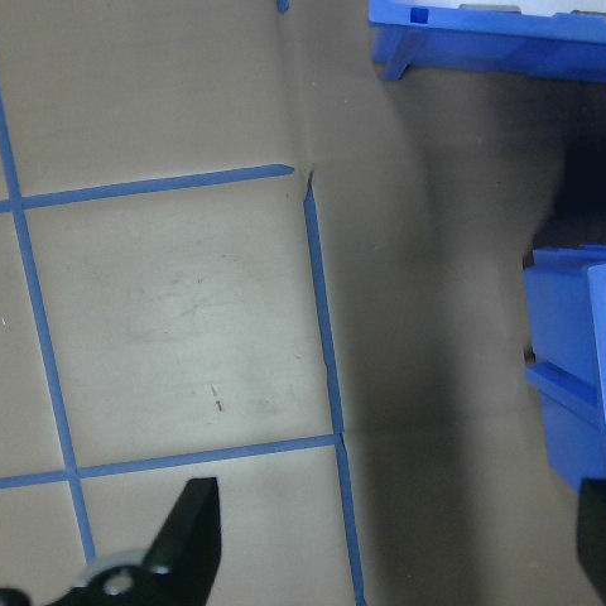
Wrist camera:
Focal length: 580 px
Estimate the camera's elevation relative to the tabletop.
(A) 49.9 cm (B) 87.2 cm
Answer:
(A)
